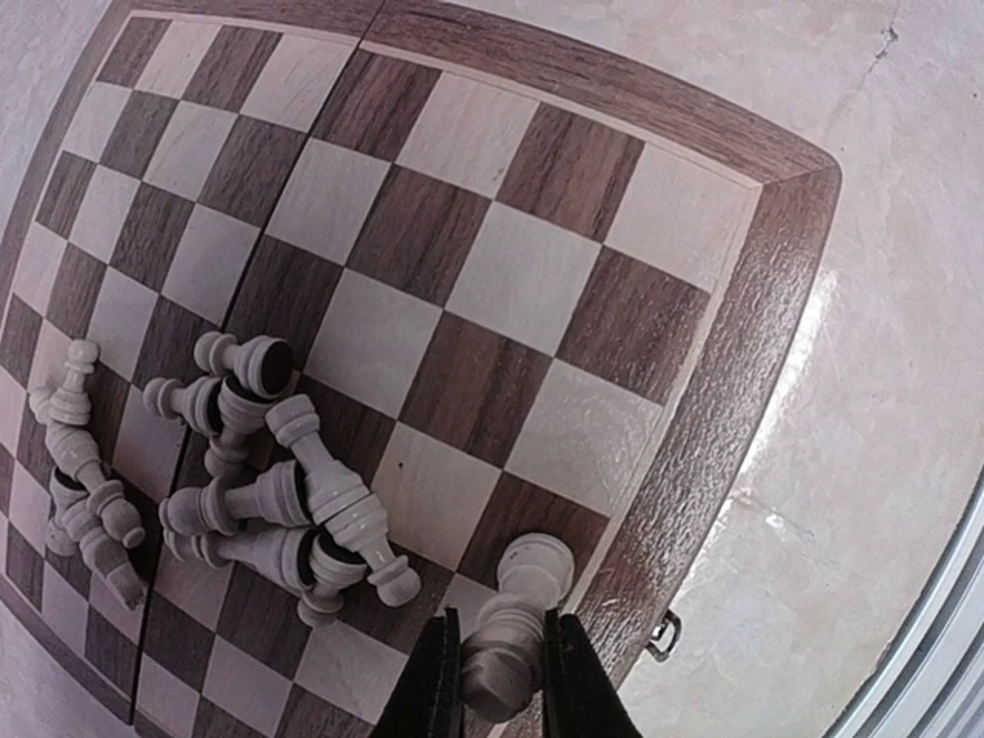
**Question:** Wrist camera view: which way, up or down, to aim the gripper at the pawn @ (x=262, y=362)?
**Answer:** up

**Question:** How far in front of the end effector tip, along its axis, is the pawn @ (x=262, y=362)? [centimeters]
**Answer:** 5.2

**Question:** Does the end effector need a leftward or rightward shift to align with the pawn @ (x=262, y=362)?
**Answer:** left

